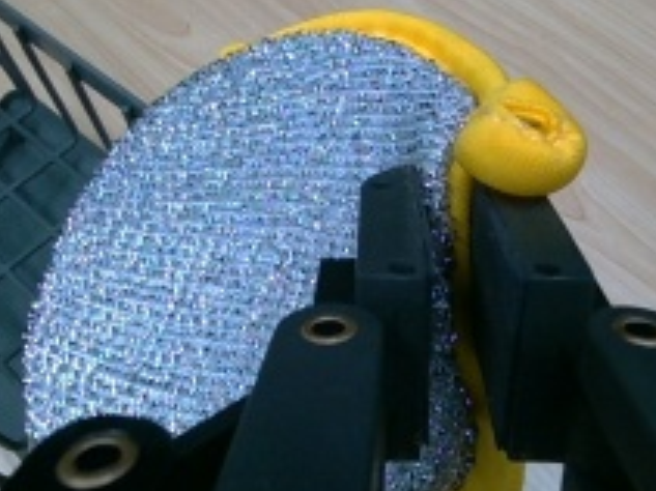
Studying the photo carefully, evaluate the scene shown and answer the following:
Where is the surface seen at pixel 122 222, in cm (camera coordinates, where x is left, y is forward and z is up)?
(3.1, 10.8, 0.4)

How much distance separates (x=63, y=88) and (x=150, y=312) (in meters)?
0.28

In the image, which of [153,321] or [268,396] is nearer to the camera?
[268,396]

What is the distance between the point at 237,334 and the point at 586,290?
49 millimetres

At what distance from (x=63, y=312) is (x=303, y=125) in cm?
4.6

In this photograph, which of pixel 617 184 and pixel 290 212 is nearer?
pixel 290 212

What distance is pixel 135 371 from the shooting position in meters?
0.10

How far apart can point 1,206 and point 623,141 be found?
264 mm

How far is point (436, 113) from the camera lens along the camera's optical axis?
0.10 m

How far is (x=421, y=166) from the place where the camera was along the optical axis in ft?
0.32

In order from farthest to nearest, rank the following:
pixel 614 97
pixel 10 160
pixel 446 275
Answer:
pixel 614 97
pixel 10 160
pixel 446 275

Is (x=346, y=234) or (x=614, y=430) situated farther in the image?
(x=346, y=234)

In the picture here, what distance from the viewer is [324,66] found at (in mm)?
102

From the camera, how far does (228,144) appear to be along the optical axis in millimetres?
104

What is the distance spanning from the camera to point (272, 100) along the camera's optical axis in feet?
0.34

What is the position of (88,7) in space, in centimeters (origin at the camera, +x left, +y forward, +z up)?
(13.0, 37.4, 13.0)

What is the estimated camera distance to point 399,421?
78mm

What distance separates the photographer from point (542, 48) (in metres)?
0.33

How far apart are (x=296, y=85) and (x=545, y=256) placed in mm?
47

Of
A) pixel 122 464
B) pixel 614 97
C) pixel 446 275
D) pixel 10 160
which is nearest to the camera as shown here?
pixel 122 464

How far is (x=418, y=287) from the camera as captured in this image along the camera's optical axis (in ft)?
0.24

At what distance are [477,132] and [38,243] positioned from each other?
0.21 meters

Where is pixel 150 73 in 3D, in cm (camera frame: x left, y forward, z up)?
(8.8, 34.4, 8.7)
